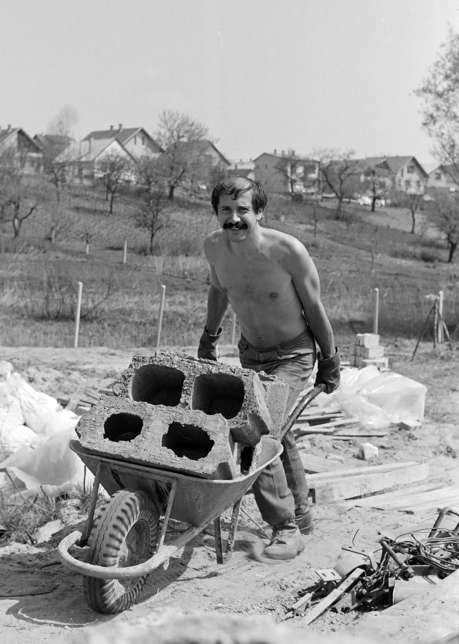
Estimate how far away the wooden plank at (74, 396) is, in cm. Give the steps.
Edge pixels: (84, 382), (69, 410)
Physical size: about 34.4 cm
Apparent size = sqrt((84 - 69)^2 + (410 - 382)^2) = 32 px
Focal length: about 680 px
Distance = focal length * physical size / apparent size = 680 * 34.4 / 32 = 731.0 cm
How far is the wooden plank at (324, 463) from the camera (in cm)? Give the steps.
Edge pixels: (299, 455), (343, 467)
Physical size: about 38.8 cm
Apparent size = sqrt((343 - 299)^2 + (467 - 455)^2) = 46 px
Distance = focal length * physical size / apparent size = 680 * 38.8 / 46 = 573.6 cm
